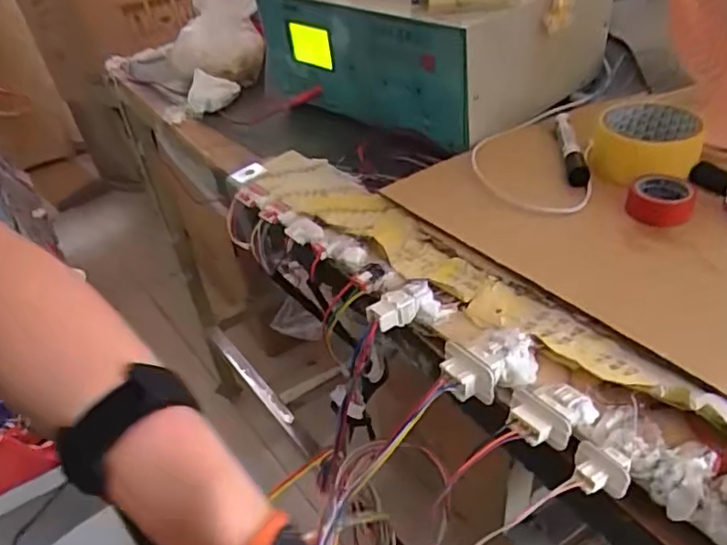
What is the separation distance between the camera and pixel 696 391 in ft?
1.094

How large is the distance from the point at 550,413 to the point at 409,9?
427mm

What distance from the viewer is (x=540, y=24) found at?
61.9 centimetres

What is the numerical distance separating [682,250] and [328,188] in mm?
310

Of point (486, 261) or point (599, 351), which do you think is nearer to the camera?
point (599, 351)

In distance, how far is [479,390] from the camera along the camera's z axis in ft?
1.179

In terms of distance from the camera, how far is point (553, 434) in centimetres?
32.3

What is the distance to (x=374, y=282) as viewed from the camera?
0.463 meters

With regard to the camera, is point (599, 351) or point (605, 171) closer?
point (599, 351)

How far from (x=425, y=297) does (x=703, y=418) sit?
0.192 metres

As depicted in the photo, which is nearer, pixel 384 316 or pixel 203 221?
pixel 384 316

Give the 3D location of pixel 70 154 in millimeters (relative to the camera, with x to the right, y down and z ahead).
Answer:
(-1093, -416, 2423)

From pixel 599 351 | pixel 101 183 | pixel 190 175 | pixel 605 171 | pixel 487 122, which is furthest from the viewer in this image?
pixel 101 183

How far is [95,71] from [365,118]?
1111mm

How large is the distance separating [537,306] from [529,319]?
18 millimetres

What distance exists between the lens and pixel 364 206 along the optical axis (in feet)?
1.836

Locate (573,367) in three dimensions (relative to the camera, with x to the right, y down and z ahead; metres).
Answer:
(0.132, 0.061, 0.371)

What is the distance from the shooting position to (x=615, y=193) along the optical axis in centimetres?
52.7

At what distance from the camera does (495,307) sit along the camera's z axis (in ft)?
1.417

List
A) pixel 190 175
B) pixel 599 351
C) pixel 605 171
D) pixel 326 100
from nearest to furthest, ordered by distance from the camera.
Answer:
pixel 599 351 < pixel 605 171 < pixel 326 100 < pixel 190 175

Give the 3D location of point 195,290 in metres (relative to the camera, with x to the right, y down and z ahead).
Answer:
(-0.360, 0.048, 1.332)

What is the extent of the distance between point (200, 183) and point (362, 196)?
71.8 centimetres

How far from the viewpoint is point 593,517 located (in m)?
0.349
